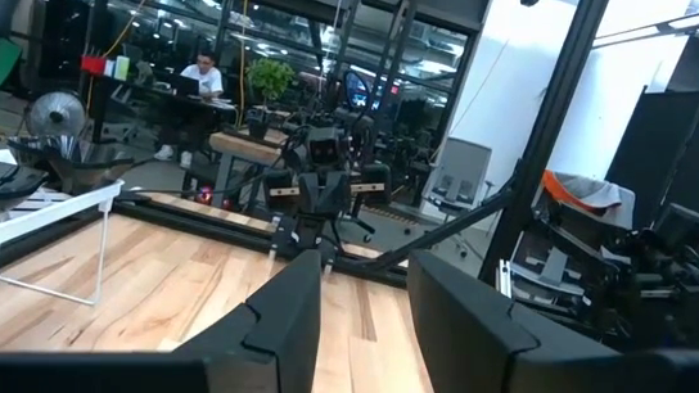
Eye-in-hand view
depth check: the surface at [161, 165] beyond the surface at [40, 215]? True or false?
True

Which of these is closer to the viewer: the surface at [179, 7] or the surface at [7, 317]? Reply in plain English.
Closer: the surface at [7, 317]

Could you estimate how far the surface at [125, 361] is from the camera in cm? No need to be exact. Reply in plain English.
I'd estimate 3cm.

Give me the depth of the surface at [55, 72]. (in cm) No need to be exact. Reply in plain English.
Approximately 439cm.

